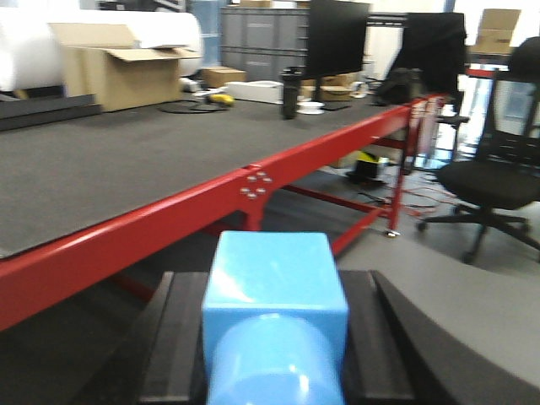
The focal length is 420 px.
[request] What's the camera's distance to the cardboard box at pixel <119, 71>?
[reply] about 1.52 m
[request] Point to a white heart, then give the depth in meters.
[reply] can't see any white heart
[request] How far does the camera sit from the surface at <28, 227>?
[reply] about 0.73 m
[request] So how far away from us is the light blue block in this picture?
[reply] about 0.09 m
